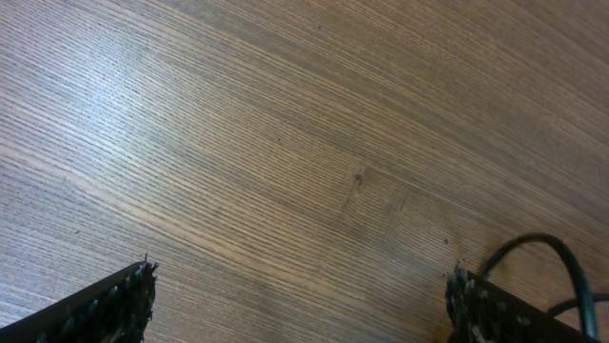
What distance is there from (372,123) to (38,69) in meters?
0.217

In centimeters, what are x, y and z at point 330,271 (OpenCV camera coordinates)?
(1.7, 6.7, 21.1)

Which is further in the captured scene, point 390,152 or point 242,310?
point 390,152

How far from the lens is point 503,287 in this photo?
23.8cm

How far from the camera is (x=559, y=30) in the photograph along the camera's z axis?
0.893 ft

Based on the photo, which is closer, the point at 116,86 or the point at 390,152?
the point at 116,86

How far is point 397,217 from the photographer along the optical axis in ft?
0.737

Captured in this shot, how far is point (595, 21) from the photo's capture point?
0.281 meters

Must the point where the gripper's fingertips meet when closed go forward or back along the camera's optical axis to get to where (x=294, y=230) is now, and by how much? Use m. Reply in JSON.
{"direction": "forward", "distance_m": 0.113}

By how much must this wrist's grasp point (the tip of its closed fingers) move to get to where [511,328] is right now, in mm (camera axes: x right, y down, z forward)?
(47, 1, -28)

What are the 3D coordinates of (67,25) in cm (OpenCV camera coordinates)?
(-14.9, -9.2, 19.1)

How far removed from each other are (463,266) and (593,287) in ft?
0.409

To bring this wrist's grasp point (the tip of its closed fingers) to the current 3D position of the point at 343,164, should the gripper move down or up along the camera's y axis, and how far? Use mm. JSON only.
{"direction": "up", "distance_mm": 40}

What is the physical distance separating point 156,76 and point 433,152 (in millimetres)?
203

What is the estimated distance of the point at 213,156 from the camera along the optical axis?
7.94 inches

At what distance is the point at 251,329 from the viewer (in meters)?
0.197

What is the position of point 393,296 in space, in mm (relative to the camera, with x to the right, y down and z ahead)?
(62, 88, 219)

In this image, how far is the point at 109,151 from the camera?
0.189 m

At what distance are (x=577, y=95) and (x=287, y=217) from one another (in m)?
0.277

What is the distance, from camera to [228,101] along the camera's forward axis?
207 millimetres

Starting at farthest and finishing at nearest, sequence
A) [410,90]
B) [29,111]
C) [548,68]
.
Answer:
[548,68] → [410,90] → [29,111]

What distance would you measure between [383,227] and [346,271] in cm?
4.1

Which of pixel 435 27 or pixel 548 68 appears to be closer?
pixel 435 27

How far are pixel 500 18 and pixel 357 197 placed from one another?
0.202 meters

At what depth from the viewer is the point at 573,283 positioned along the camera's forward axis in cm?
24.6

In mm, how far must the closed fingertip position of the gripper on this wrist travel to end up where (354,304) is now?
135

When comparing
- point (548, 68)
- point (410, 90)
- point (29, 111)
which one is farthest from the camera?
point (548, 68)
